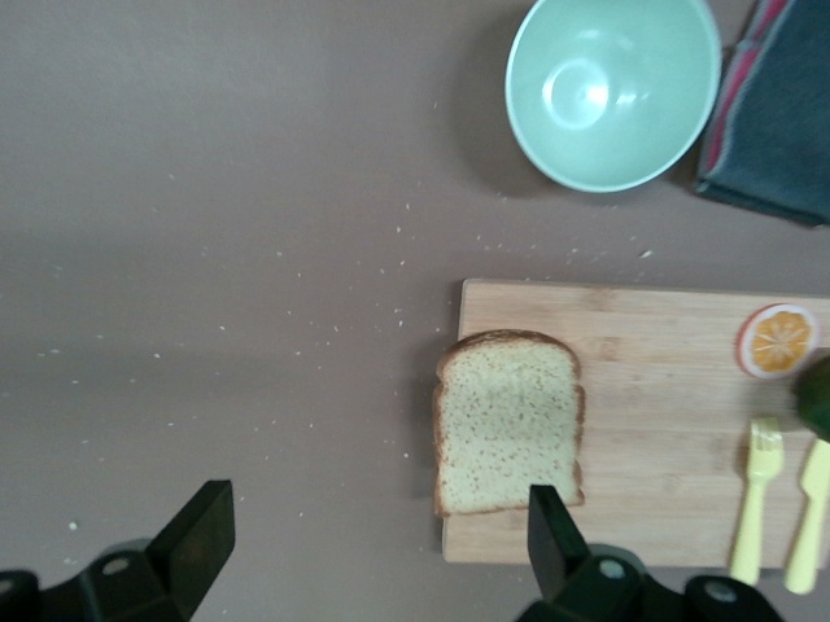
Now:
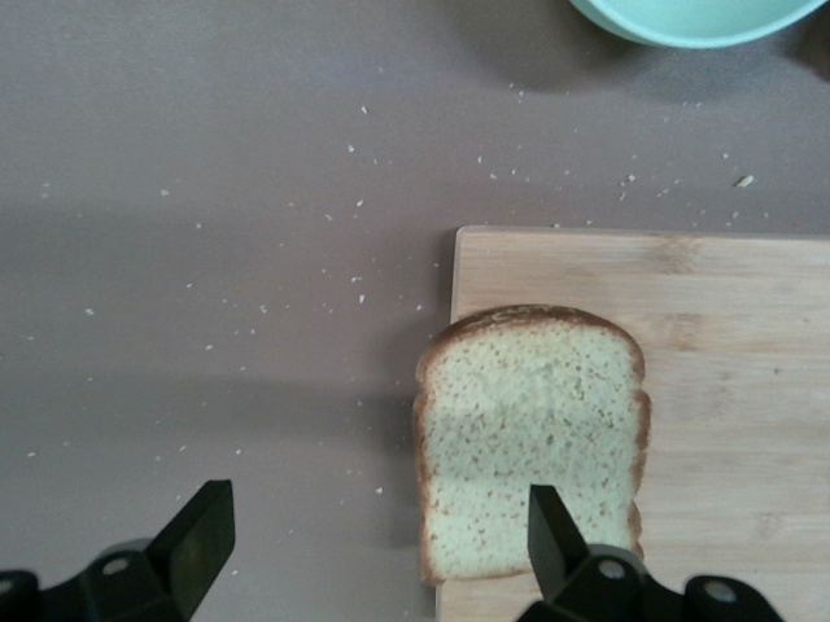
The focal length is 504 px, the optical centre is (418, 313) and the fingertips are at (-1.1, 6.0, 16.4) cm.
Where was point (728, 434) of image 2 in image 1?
[640, 418]
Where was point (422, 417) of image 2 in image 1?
[439, 399]
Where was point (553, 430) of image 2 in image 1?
[522, 410]
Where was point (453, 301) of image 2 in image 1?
[460, 326]
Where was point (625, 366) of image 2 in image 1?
[568, 369]
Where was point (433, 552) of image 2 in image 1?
[443, 493]
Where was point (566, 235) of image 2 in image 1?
[532, 286]
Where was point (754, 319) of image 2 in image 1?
[653, 341]
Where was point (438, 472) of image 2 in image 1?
[448, 437]
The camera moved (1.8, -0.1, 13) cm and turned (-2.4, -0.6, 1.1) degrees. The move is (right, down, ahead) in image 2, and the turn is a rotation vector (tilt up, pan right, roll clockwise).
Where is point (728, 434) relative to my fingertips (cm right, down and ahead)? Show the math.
In image 1: (640, 418)
Lens distortion: small
With the camera's turn undone = (640, 418) rotated by (2.4, 0.6, -1.1) degrees = (646, 392)
Shift in x = 646 - 728 = -82 px
Pixels from centre = 646 - 418 = 228 px
Depth = (focal length × move right - pixels from centre × move ahead) / shift = (504 × 1.8 - 228 × 13) / (-82) = (907.2 - 2964) / (-82) = -2056.8 / (-82) = 25.1 cm
Right of the camera ≈ 15.7 cm
Down from the camera ≈ 6.1 cm
Offset = (right, down, depth) - fingertips = (15.7, 6.1, 25.1) - (-1.1, 6.0, 16.4) = (16.8, 0.1, 8.7) cm
Would the fingertips close on that exact spot? no
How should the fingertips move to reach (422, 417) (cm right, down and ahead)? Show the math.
In image 1: (439, 399)
Lens distortion: small
With the camera's turn undone = (439, 399) rotated by (2.4, 0.6, -1.1) degrees = (446, 377)
Shift in y = 377 - 417 = -40 px
Pixels from centre = 377 - 313 = 64 px
Depth = (focal length × move down - pixels from centre × move ahead) / shift = (504 × (-0.1) - 64 × 13) / (-40) = (-50.4 - 832) / (-40) = -882.4 / (-40) = 22.1 cm
Right of the camera = (x - centre x) × depth / focal length = (422 - 418) × 22.1 / 504 = 0.2 cm
Down from the camera = (y - centre y) × depth / focal length = (417 - 313) × 22.1 / 504 = 4.6 cm
Offset = (right, down, depth) - fingertips = (0.2, 4.6, 22.1) - (-1.1, 6.0, 16.4) = (1.3, -1.4, 5.7) cm
Would the fingertips close on that exact spot? no
